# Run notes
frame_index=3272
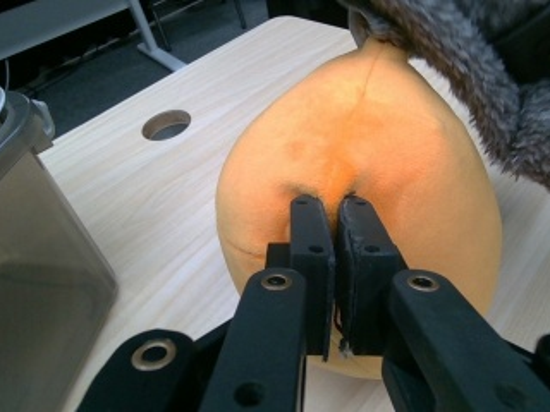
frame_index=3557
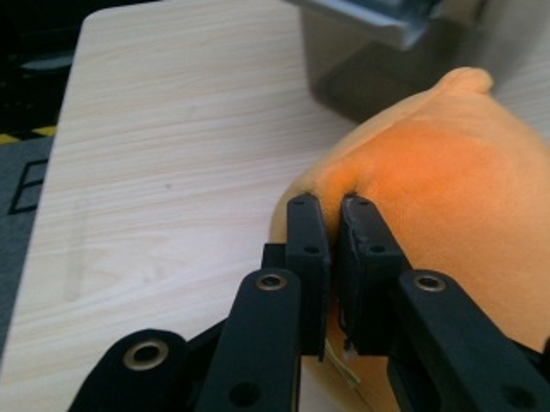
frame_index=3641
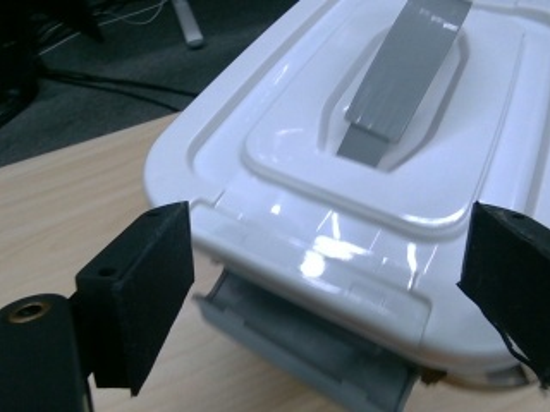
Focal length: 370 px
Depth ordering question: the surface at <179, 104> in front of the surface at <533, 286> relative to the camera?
Nope
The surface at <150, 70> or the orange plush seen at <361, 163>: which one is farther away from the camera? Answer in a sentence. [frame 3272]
From the camera's viewpoint, the farther of the surface at <150, 70> and the orange plush seen at <361, 163> is the surface at <150, 70>.
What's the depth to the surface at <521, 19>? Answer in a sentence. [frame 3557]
In camera coordinates, the surface at <521, 19> has a depth of 24.9 cm.
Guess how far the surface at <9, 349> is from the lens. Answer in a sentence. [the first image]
The surface at <9, 349> lies at roughly 17.8 cm from the camera.
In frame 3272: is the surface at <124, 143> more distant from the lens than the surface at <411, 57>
Yep
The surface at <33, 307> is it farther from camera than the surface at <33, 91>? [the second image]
Nope
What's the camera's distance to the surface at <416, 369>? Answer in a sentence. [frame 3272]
The depth of the surface at <416, 369> is 6.5 cm.
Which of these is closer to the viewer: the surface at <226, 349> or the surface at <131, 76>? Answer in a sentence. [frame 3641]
For the surface at <226, 349> versus the surface at <131, 76>, closer to the camera is the surface at <226, 349>.
